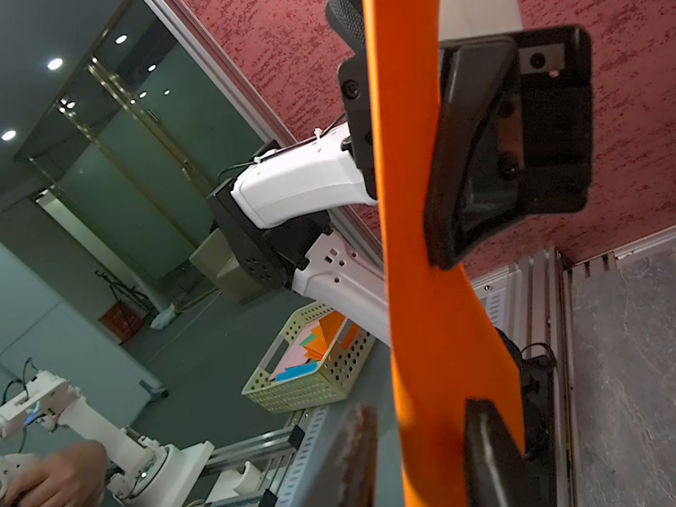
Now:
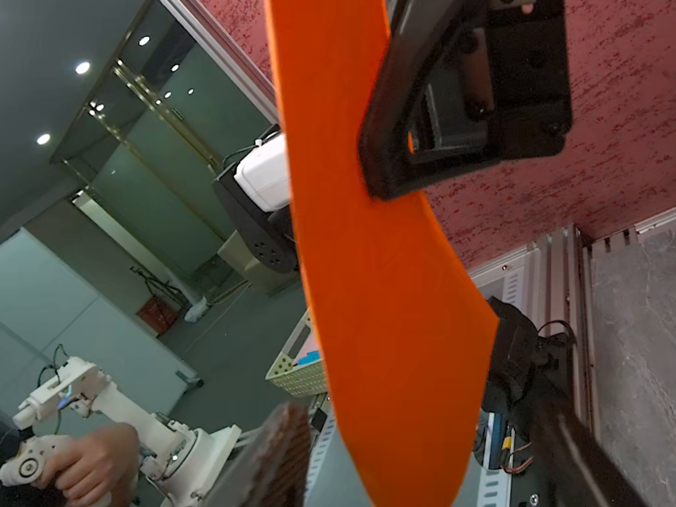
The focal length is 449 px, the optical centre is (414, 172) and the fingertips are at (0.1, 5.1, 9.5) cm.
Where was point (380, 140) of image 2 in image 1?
[443, 214]
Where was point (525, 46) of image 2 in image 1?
[555, 110]
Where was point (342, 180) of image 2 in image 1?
[408, 249]
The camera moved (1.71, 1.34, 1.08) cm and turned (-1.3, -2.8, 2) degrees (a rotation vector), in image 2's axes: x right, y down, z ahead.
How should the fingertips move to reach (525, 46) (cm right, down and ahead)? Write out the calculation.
Same point in image 1: (555, 110)
Lens distortion: small, but non-square pixels can throw off triangulation
Depth by eye ≈ 16.7 cm
Right of the camera ≈ 4.2 cm
Down from the camera ≈ -4.4 cm
Offset = (right, down, depth) - fingertips = (4.2, -4.4, 16.7) - (0.1, 5.1, 9.5) = (4.1, -9.5, 7.2) cm
Between the fingers? no
